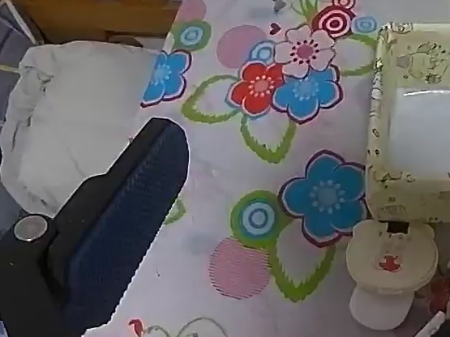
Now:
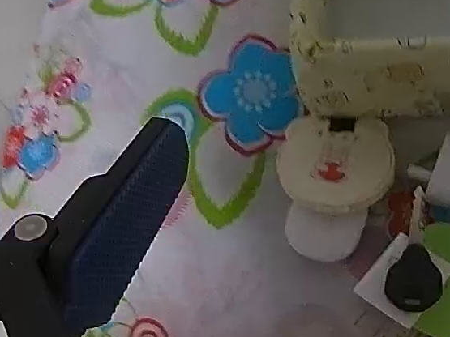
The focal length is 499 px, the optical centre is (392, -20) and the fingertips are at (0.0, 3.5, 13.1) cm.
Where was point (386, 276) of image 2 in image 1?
out of view
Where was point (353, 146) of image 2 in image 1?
[406, 244]
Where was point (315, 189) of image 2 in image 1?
[375, 276]
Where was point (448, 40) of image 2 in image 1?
out of view
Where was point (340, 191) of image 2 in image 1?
[395, 278]
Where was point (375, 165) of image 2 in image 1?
[423, 260]
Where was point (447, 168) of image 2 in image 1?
out of view
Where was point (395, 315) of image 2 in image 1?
out of view
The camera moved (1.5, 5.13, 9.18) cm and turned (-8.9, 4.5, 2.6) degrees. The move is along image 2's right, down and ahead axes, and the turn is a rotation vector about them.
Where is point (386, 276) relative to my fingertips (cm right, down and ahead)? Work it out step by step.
In image 1: out of view, so can't triangulate
Depth by eye: about 24.0 cm
Right of the camera: about -0.3 cm
Down from the camera: about 16.3 cm
From the fingertips = (right, down, depth) - fingertips = (-0.3, 16.3, 24.0) - (0.0, 3.5, 13.1) = (-0.3, 12.8, 10.9) cm
If I closed now, would that point be between the fingertips? no
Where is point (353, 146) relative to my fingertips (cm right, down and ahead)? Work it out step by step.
In image 1: (406, 244)
Lens distortion: too large to triangulate
Depth by eye: about 31.0 cm
Right of the camera: about -2.5 cm
Down from the camera: about 10.8 cm
From the fingertips = (right, down, depth) - fingertips = (-2.5, 10.8, 31.0) - (0.0, 3.5, 13.1) = (-2.5, 7.3, 17.9) cm
If I closed now, would that point be between the fingertips? no
